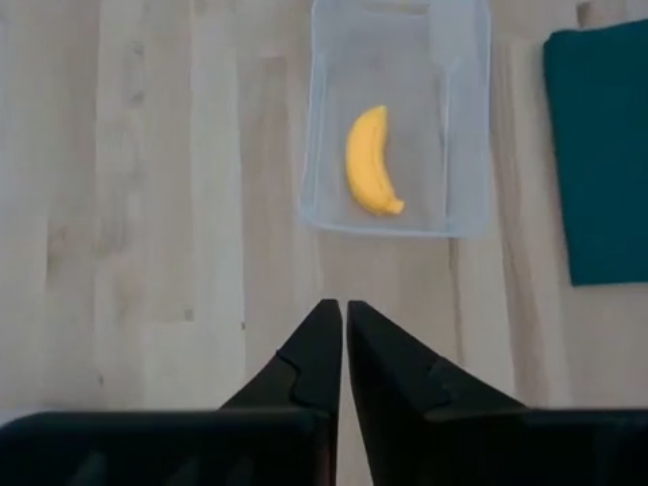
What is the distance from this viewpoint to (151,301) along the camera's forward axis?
15.24 inches

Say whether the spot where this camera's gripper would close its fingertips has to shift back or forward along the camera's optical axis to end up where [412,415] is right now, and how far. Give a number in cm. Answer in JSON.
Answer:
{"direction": "back", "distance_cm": 4.8}

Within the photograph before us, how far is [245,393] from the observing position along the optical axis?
63 millimetres

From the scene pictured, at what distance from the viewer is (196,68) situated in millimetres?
418

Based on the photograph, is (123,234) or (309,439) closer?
(309,439)

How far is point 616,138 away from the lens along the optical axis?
395mm

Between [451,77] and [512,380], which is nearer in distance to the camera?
[512,380]

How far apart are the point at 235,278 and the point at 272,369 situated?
330mm

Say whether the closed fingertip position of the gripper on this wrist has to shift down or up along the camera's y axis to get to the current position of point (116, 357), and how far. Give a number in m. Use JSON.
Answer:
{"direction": "down", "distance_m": 0.082}

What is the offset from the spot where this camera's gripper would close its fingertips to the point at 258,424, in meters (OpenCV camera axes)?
(-0.011, -0.006, -0.075)

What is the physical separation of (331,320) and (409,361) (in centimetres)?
2.3

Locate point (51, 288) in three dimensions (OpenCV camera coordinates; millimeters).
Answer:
(-250, 41, 388)

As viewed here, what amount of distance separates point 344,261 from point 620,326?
245 millimetres

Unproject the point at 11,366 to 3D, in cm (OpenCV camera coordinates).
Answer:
(-28.2, 11.1, 37.8)

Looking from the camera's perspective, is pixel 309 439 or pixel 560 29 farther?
pixel 560 29

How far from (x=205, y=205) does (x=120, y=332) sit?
13.7cm

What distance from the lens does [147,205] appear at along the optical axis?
40.0 cm

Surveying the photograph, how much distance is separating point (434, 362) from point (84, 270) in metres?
0.397

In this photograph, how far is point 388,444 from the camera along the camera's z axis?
0.243 ft

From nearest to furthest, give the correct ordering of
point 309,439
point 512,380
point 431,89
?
point 309,439 → point 512,380 → point 431,89

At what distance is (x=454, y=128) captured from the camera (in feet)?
1.344

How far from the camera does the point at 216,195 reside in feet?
1.319

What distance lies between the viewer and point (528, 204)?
0.400 meters

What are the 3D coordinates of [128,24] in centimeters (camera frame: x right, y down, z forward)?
(-19.3, -21.6, 42.4)

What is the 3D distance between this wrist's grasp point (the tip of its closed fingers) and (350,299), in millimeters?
282

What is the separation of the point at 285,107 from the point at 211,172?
9.3 cm

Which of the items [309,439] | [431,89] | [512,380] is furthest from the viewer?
[431,89]
